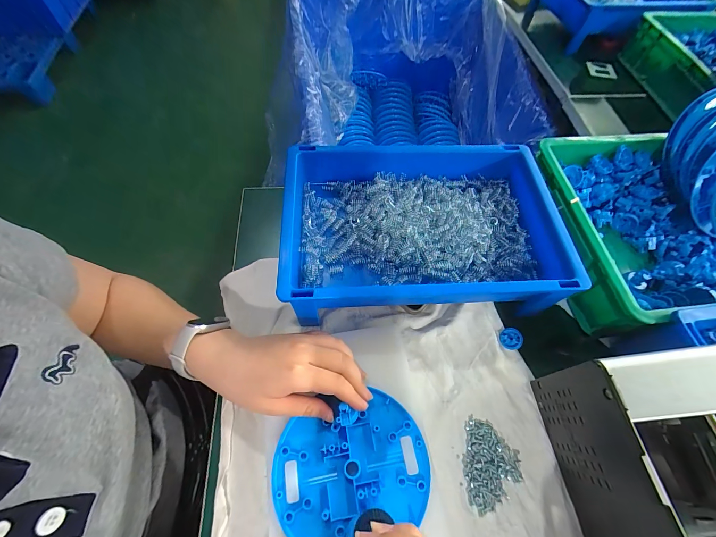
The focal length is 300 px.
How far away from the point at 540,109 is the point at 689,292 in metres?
0.473

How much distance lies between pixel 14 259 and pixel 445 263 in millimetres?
359

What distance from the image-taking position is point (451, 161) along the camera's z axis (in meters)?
0.400

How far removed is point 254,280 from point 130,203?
175.7cm

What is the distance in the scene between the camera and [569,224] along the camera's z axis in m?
0.376

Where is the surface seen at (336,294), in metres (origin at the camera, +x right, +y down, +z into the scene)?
(-0.020, 0.025, 0.283)

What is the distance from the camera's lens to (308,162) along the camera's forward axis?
0.382 metres

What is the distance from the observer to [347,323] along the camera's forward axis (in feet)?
1.192

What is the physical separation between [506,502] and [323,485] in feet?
0.576

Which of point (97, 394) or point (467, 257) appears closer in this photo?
point (97, 394)

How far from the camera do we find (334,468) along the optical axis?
0.269 m

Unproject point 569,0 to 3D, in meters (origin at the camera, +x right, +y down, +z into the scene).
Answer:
(0.540, -0.684, 0.771)

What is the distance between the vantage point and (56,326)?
0.211 meters

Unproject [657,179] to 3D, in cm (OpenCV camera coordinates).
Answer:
(43.9, -13.0, 44.3)

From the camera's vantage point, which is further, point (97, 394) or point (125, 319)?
point (125, 319)

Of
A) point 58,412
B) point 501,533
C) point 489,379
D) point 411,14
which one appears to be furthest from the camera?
point 411,14

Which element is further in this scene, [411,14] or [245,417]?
[411,14]

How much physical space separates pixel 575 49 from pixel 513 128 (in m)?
0.217

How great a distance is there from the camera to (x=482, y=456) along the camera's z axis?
0.296 m

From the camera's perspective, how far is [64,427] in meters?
0.192

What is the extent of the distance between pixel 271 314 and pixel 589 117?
2.342 feet

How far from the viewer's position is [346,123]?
837mm

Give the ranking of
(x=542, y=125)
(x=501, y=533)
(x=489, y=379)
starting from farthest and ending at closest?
(x=542, y=125) > (x=489, y=379) > (x=501, y=533)
